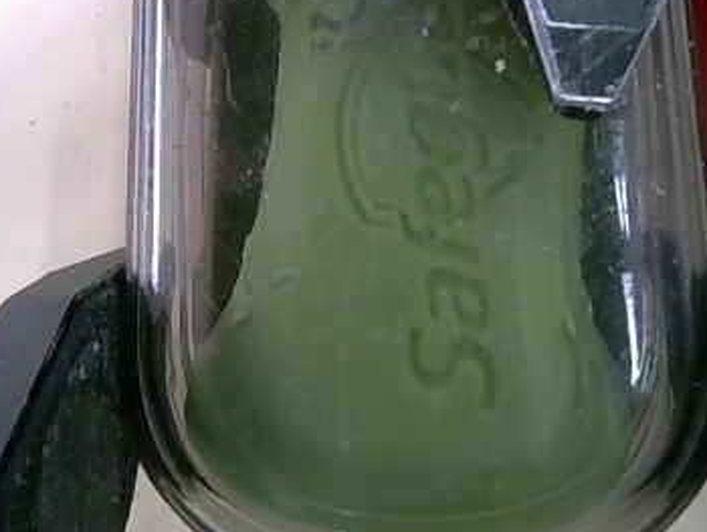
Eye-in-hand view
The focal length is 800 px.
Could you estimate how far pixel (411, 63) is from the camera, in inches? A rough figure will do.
It's 3 in away.

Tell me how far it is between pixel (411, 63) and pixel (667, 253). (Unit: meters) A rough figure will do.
Around 0.03 m, point to point.

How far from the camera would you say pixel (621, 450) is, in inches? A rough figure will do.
I'd estimate 3 in.

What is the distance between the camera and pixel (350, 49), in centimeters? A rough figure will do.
Roughly 8 cm.

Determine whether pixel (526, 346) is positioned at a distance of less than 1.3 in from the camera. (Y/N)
N

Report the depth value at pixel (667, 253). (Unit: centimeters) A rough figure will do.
That's 8 cm.

